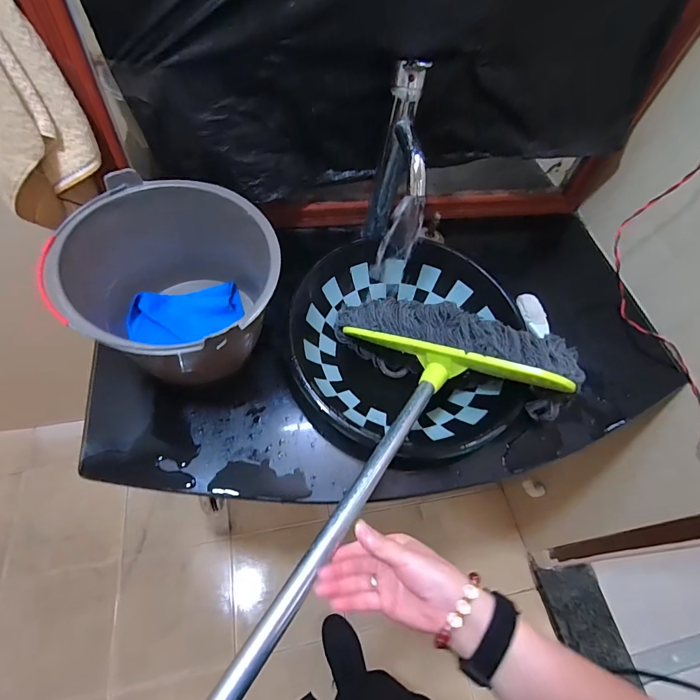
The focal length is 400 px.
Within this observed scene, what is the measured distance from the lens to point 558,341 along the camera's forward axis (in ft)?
1.889

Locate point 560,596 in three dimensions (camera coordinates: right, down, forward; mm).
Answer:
(620, 726, 1184)

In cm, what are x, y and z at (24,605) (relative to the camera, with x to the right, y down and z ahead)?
(-86.6, 68.0, 107.1)

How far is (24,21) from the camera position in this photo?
0.458 meters

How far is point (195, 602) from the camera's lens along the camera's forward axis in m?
1.128

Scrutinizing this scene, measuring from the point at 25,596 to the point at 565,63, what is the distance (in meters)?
1.727

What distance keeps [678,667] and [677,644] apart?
0.175 feet

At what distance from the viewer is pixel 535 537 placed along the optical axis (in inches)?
48.40

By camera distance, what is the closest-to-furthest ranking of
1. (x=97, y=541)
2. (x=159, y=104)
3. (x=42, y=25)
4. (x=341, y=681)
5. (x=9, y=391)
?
(x=42, y=25) → (x=159, y=104) → (x=341, y=681) → (x=97, y=541) → (x=9, y=391)

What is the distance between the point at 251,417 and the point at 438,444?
0.283 metres

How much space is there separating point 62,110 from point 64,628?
1231 millimetres

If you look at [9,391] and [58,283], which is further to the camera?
[9,391]

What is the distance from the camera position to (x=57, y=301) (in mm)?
460

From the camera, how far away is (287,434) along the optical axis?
0.586 m

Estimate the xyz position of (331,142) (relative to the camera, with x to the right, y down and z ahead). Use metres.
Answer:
(-0.030, -0.343, 0.667)

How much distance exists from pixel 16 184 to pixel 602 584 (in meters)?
1.654

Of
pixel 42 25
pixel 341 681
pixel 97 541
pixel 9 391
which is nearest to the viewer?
pixel 42 25

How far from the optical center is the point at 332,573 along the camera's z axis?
1.330 ft

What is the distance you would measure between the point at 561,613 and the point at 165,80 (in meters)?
1.540

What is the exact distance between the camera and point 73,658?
1.029 metres

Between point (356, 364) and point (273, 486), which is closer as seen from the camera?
point (273, 486)

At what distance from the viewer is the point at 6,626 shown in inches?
41.53

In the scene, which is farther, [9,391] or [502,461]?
[9,391]
